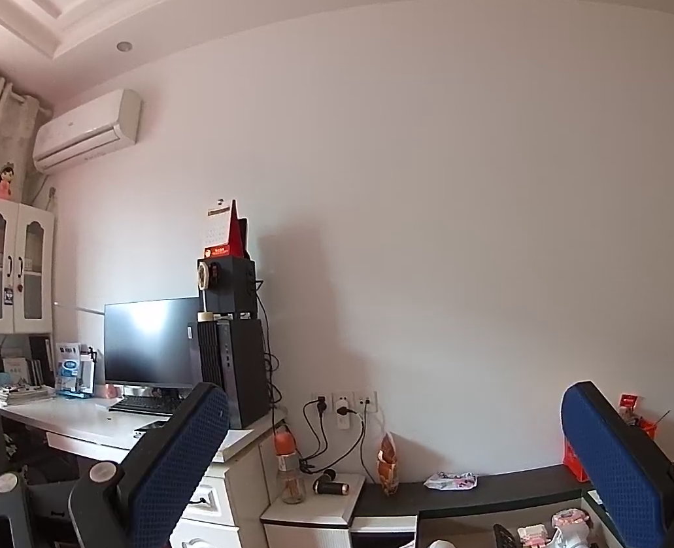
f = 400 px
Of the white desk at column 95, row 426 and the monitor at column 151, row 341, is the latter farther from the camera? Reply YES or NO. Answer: YES
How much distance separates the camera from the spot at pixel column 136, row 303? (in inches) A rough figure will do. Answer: Somewhere near 63in.
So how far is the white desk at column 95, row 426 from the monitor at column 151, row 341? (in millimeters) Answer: Straight line: 441mm.
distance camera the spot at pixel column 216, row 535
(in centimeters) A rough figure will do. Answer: Estimated at 102cm.
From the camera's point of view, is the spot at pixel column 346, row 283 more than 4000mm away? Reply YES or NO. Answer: NO
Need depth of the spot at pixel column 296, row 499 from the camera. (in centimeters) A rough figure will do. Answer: 125cm from the camera.
